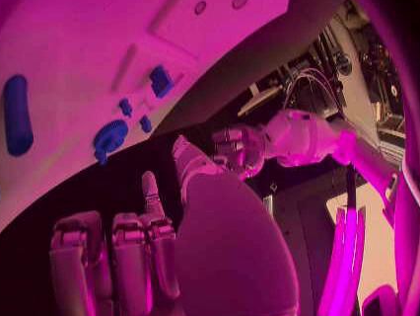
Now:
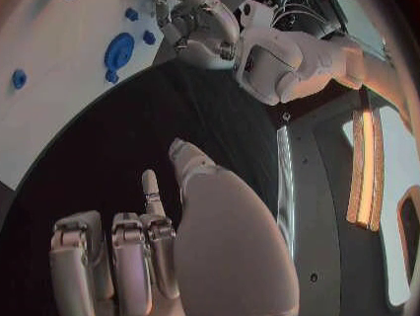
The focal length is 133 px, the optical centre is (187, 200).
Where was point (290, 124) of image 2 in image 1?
[276, 195]
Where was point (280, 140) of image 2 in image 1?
[265, 210]
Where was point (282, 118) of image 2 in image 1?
[269, 188]
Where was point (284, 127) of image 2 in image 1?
[270, 197]
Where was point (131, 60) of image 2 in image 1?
[124, 138]
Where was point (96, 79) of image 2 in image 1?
[83, 157]
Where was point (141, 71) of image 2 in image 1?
[135, 144]
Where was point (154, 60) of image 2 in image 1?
[150, 134]
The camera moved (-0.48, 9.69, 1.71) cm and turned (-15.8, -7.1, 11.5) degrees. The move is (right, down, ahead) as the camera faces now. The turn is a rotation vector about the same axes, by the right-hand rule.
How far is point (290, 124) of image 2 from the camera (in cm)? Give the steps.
In image 1: (276, 195)
Lens distortion: too large to triangulate
Estimated depth ≈ 195.7 cm
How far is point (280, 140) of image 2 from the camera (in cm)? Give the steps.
In image 1: (265, 210)
Lens distortion: too large to triangulate
Estimated depth ≈ 199.4 cm
